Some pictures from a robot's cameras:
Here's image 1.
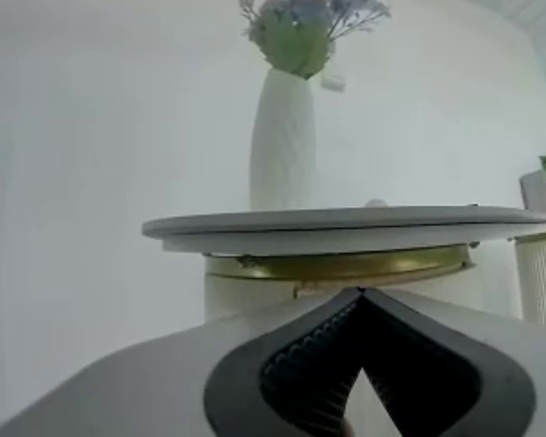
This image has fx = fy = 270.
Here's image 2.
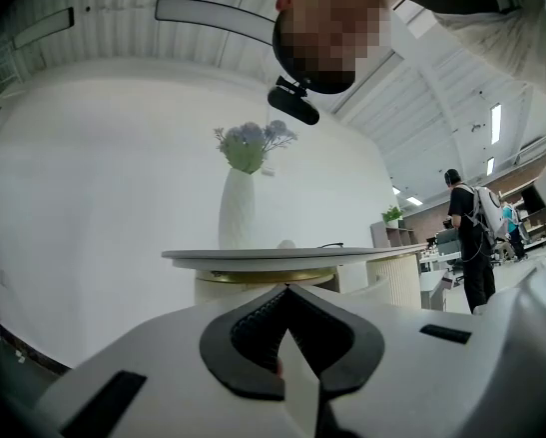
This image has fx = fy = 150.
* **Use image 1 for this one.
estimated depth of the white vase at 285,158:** 26.9 centimetres.
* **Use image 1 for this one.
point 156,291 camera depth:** 71.6 centimetres.
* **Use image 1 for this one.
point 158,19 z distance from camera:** 77.5 centimetres.
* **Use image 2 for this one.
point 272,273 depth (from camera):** 24.7 centimetres.
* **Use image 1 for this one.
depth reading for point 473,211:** 17.2 centimetres.
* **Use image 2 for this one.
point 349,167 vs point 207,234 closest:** Point 207,234.
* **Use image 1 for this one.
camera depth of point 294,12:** 25.8 centimetres.
